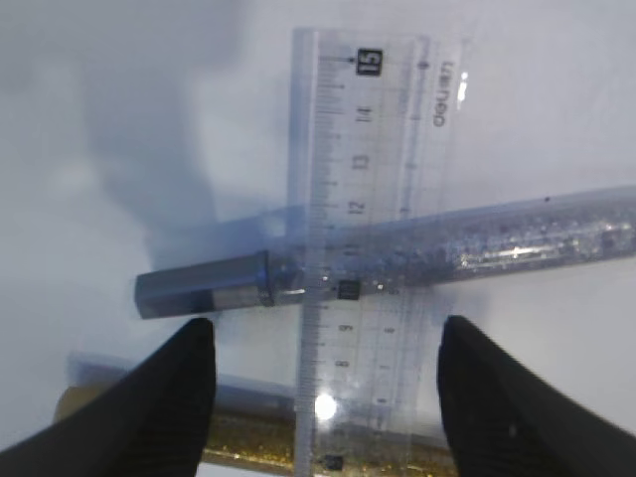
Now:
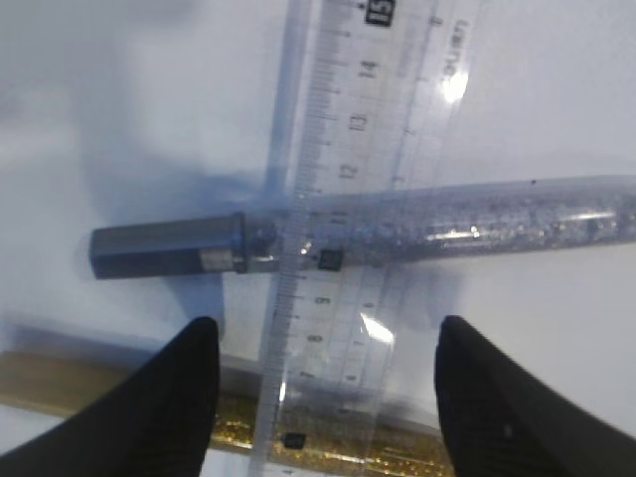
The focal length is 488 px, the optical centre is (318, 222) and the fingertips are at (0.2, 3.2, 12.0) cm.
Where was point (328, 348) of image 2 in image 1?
[356, 372]
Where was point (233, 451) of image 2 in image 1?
[276, 473]
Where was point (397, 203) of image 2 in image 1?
[407, 232]
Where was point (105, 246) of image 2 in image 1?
[148, 289]
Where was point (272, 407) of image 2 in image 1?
[309, 431]
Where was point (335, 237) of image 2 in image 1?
[351, 267]
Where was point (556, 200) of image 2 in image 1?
[568, 217]
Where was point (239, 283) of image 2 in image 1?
[271, 316]
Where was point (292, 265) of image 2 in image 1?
[313, 297]
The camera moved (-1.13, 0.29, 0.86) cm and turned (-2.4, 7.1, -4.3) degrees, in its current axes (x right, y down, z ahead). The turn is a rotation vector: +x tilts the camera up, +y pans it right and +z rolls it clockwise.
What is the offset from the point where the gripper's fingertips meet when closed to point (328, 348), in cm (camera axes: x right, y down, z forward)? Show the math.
In image 1: (356, 372)
Lens distortion: small
Corrected for the turn = (356, 372) rotated by (2.4, -7.1, 4.3) degrees = (285, 350)
Disparity in x = 285 - 328 = -43 px
Pixels from centre = 285 - 318 = -33 px
Depth = (focal length × move right - pixels from centre × move ahead) / disparity = (488 × (-1.13) - (-33) × 0.86) / (-43) = (-551.44 - (-28.38)) / (-43) = -523.06 / (-43) = 12.2 cm
Right of the camera = (x - centre x) × depth / focal length = (328 - 318) × 12.2 / 488 = 0.2 cm
Down from the camera = (y - centre y) × depth / focal length = (348 - 222) × 12.2 / 488 = 3.1 cm
From the fingertips = (right, down, depth) - fingertips = (0.2, 3.1, 12.2) - (0.2, 3.2, 12.0) = (0.0, -0.1, 0.2) cm
Is that point where the fingertips would close? yes
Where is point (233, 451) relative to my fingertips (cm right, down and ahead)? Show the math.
In image 1: (276, 473)
Lens distortion: small
Corrected for the turn = (276, 473) rotated by (2.4, -7.1, 4.3) degrees = (198, 446)
Disparity in x = 198 - 233 = -35 px
Pixels from centre = 198 - 318 = -120 px
Depth = (focal length × move right - pixels from centre × move ahead) / disparity = (488 × (-1.13) - (-120) × 0.86) / (-35) = (-551.44 - (-103.2)) / (-35) = -448.24 / (-35) = 12.8 cm
Right of the camera = (x - centre x) × depth / focal length = (233 - 318) × 12.8 / 488 = -2.2 cm
Down from the camera = (y - centre y) × depth / focal length = (451 - 222) × 12.8 / 488 = 6.0 cm
From the fingertips = (right, down, depth) - fingertips = (-2.2, 6.0, 12.8) - (0.2, 3.2, 12.0) = (-2.4, 2.8, 0.8) cm
Is that point where the fingertips would close? no
